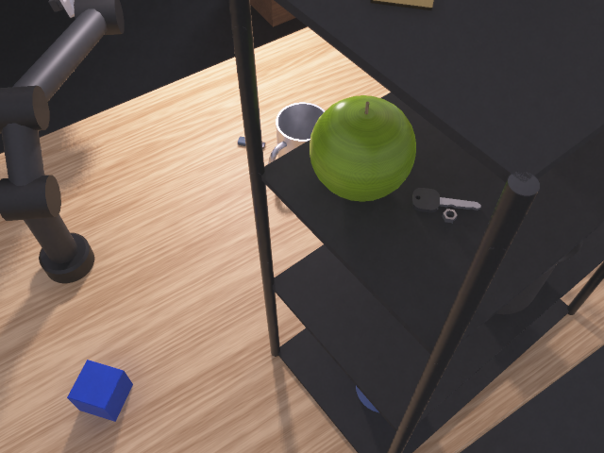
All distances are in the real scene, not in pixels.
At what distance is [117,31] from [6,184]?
306mm

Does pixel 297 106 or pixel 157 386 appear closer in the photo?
pixel 157 386

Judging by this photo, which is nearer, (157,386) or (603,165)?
(603,165)

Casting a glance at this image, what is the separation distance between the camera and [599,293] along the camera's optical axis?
863 mm

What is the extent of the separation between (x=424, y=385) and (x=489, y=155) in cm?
22.9

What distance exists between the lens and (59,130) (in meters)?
1.053

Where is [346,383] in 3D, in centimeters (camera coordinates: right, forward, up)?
(5.9, 78.0, -20.7)

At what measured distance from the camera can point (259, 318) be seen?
2.763ft

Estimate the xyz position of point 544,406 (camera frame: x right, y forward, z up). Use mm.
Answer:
(687, 1681, -510)

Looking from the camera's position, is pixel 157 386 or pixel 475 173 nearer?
pixel 475 173

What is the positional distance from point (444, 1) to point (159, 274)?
663mm

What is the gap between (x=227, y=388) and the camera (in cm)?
78.4

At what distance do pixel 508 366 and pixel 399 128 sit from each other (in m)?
0.493

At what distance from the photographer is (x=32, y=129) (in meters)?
0.740

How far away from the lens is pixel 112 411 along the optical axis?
2.435 ft

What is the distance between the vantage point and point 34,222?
0.769 m

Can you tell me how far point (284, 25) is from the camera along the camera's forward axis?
267.1cm

